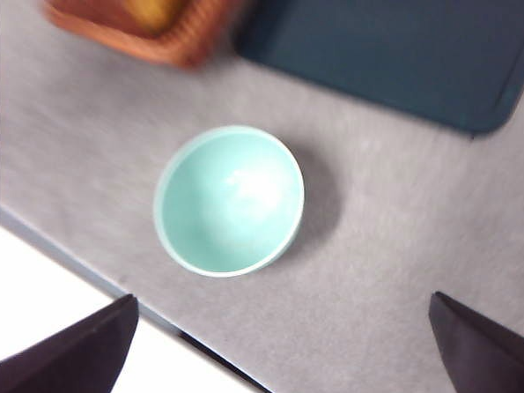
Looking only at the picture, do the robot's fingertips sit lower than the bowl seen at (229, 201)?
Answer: Yes.
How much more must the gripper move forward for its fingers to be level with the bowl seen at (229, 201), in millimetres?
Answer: Approx. 228 mm.
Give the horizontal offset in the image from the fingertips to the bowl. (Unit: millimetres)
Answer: Left 49 mm.
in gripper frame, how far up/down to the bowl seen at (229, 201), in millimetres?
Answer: Down 48 mm.
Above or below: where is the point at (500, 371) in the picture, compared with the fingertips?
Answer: Below.
